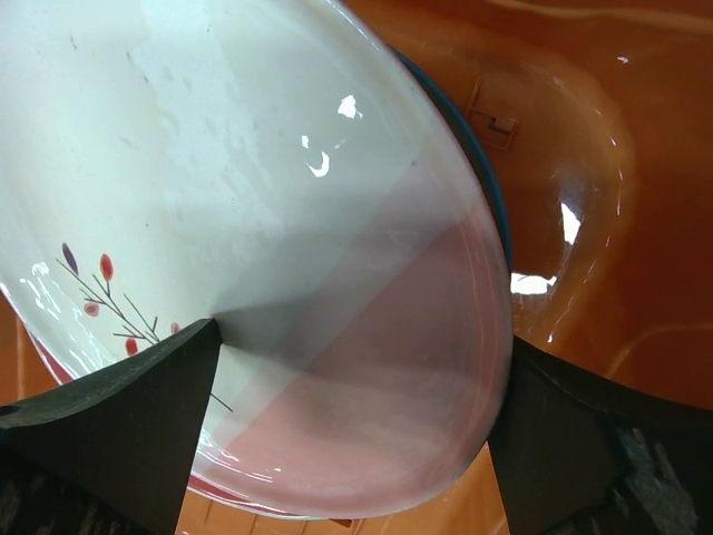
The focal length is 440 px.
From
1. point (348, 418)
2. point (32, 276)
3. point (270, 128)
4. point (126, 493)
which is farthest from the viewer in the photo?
point (32, 276)

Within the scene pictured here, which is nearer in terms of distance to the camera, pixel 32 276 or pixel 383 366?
pixel 383 366

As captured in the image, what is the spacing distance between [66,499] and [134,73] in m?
0.104

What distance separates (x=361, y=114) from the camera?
103mm

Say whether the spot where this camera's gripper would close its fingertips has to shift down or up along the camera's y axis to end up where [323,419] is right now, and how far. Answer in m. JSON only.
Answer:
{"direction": "down", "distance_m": 0.028}

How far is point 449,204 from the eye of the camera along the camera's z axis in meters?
0.104

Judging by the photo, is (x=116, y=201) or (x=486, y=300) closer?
(x=486, y=300)

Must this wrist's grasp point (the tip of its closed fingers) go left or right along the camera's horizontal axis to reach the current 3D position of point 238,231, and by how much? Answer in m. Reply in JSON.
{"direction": "left", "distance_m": 0.029}

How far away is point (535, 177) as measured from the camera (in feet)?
0.598

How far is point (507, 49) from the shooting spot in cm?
16.0

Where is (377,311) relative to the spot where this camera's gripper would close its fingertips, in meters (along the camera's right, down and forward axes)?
(0.011, -0.008, -0.029)

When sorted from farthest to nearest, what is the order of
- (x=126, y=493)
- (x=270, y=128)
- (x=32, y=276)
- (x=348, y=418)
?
1. (x=32, y=276)
2. (x=348, y=418)
3. (x=270, y=128)
4. (x=126, y=493)

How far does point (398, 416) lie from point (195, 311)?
74 mm

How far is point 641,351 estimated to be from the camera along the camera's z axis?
155mm

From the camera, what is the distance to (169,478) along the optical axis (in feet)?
0.359

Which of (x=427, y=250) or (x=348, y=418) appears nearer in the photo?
(x=427, y=250)

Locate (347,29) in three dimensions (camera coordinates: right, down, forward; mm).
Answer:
(-3, -53, 96)

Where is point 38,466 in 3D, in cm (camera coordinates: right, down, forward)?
(-4.9, 3.0, 6.6)

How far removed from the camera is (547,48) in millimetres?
152

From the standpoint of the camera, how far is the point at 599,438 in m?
0.067

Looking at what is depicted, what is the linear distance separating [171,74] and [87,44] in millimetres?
28

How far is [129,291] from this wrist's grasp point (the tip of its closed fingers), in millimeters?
76

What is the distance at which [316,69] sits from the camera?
0.333 ft

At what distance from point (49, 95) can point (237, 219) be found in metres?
0.071

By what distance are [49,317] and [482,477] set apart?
218 mm

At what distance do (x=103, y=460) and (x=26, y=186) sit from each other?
115 mm

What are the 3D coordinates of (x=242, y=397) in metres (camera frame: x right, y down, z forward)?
(-0.040, 0.044, 0.149)
